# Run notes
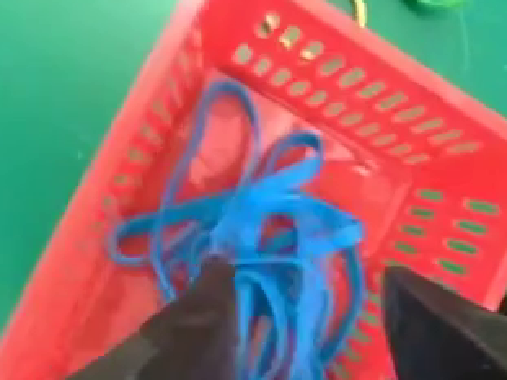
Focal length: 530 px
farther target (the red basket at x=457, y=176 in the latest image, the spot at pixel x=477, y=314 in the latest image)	The red basket at x=457, y=176 in the latest image.
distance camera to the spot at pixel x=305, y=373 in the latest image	170 mm.
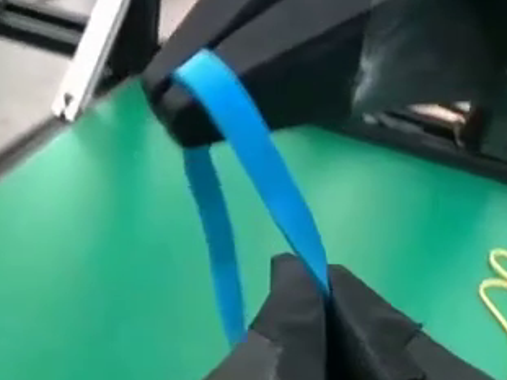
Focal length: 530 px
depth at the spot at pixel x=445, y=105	117 mm.
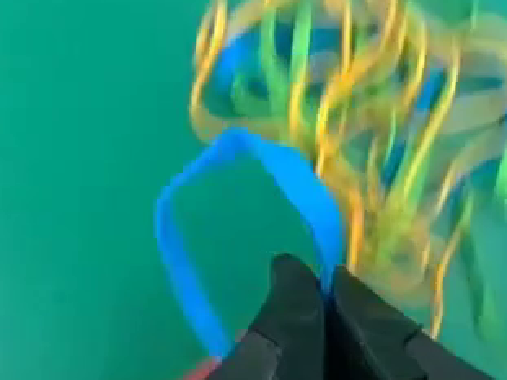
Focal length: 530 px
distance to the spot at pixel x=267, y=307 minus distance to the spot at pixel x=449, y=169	-116 mm.
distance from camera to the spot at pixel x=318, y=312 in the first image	174 mm.
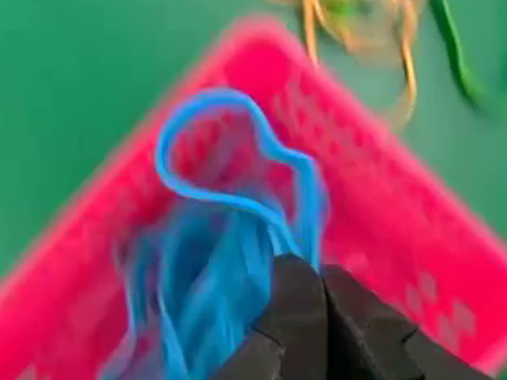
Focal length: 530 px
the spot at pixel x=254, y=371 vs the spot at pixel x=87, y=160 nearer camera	The spot at pixel x=254, y=371.
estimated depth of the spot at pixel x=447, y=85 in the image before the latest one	197 mm.
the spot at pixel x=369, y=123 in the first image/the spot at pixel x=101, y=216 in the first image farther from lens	The spot at pixel x=369, y=123 in the first image.
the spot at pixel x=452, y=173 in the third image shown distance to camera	199 mm.
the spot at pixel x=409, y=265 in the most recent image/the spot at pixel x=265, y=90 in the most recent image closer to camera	The spot at pixel x=265, y=90 in the most recent image.
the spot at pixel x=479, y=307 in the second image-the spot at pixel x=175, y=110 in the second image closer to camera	The spot at pixel x=175, y=110 in the second image.
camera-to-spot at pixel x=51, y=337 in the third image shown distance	228 mm.
